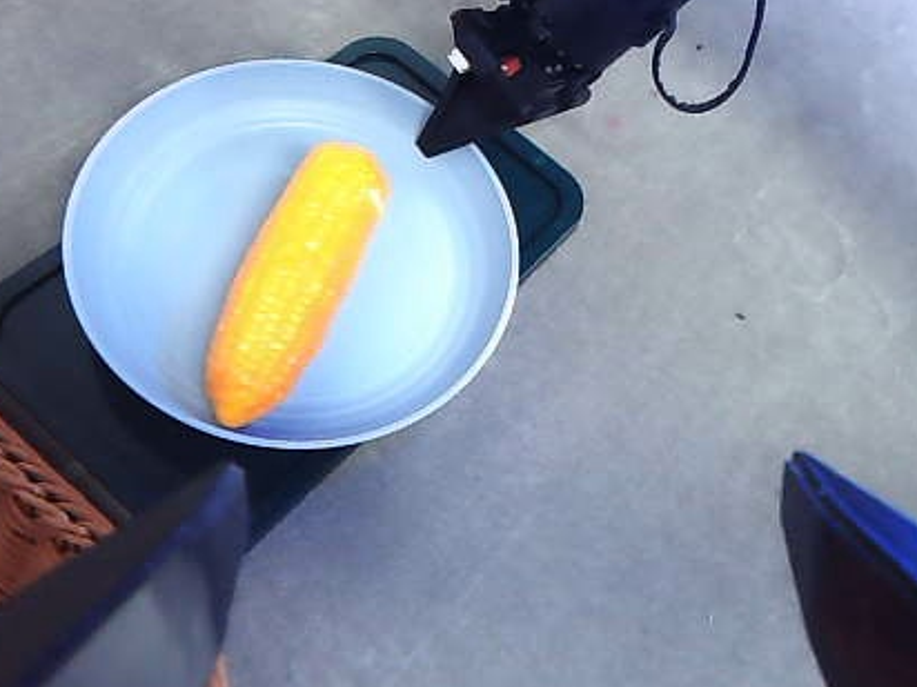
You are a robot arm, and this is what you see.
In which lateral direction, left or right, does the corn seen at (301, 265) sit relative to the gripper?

Left, judging by the image.

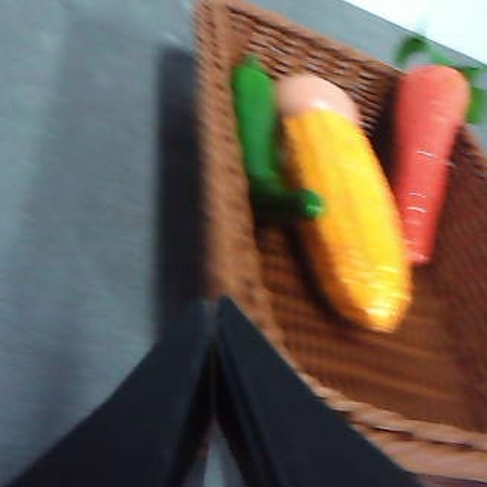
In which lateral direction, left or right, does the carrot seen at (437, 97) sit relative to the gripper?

Right, judging by the image.

